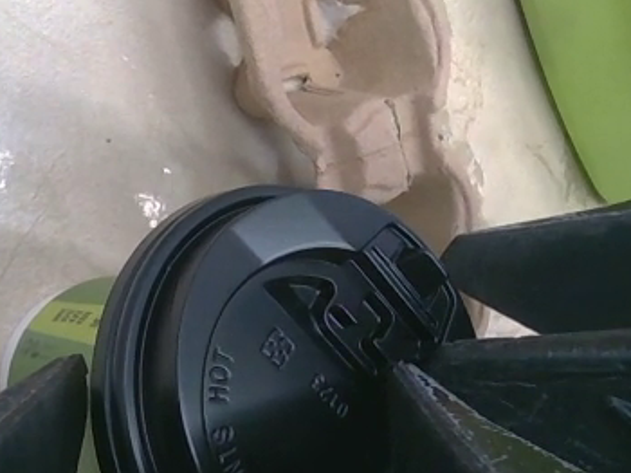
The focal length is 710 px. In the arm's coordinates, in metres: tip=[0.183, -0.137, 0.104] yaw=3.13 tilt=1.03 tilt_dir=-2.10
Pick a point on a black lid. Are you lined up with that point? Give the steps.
Black lid: pixel (258, 320)
Where the gripper would land if it went straight down: (234, 378)
Offset right in the picture ≈ -0.008 m (measured parallel to the ground, though from here the point appears right of the landing spot)
Offset up in the picture ≈ 0.014 m
Picture right, in the arm's axes = (cos(yaw), sin(yaw)) = (cos(3.13), sin(3.13)) = (-1.000, 0.012)
Picture up, in the arm's axes = (-sin(yaw), cos(yaw)) = (-0.012, -1.000)
Move = offset right × picture right + offset up × picture up = -0.008 × (-1.000, 0.012) + 0.014 × (-0.012, -1.000) = (0.008, -0.014) m
Goal = tip + move = (0.183, -0.137) + (0.008, -0.014) = (0.191, -0.151) m
Length of the move = √(0.008² + (-0.014)²) = 0.016 m
Lined up (within 0.02 m)? 0.016 < 0.02, so yes
